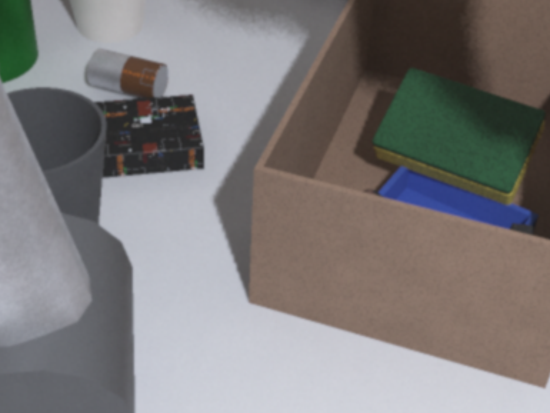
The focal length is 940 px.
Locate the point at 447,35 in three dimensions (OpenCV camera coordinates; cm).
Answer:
(14.8, -14.7, 79.4)

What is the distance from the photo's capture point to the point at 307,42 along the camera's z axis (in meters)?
0.88

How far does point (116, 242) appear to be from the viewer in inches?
16.15

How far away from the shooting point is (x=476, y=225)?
0.53 m

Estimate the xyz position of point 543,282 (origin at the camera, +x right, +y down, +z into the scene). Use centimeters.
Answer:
(15.5, 4.4, 54.1)

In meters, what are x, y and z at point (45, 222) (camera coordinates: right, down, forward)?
(-0.081, 0.005, 0.333)

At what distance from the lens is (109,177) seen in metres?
0.73

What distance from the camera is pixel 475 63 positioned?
2.636 ft

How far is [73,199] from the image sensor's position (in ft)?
1.97

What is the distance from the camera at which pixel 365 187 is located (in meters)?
0.73

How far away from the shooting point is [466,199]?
697 millimetres

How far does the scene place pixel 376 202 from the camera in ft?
1.78
